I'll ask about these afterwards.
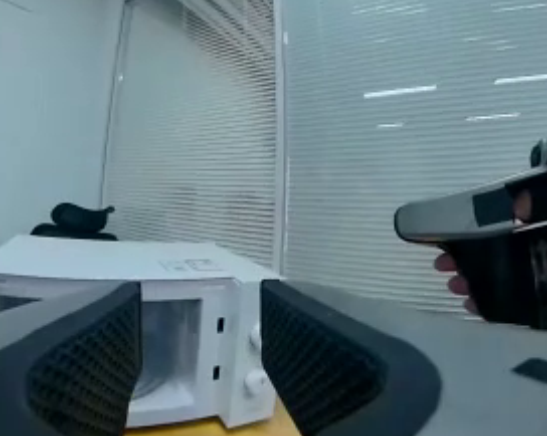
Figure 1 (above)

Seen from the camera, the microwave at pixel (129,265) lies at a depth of 0.46 metres.
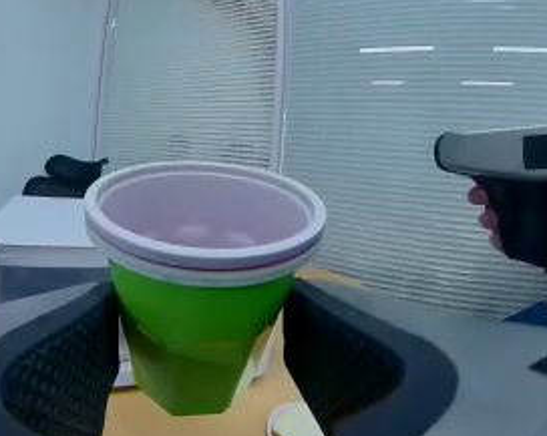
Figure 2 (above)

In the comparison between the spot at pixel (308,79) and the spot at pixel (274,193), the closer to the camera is the spot at pixel (274,193).
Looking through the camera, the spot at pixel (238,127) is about 1.25 metres away.
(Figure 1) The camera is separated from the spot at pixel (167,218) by 1.50 metres.
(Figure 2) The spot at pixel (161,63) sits 1.36 metres from the camera.
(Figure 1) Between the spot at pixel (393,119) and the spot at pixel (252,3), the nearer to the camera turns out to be the spot at pixel (393,119).
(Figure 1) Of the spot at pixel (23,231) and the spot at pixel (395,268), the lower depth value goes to the spot at pixel (395,268).
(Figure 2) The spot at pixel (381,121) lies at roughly 1.06 metres from the camera.
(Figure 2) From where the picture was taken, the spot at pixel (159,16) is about 1.32 metres away.
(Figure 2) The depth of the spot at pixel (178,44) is 1.31 metres.
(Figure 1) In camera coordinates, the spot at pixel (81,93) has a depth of 1.67 metres.
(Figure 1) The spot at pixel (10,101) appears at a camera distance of 1.26 metres.
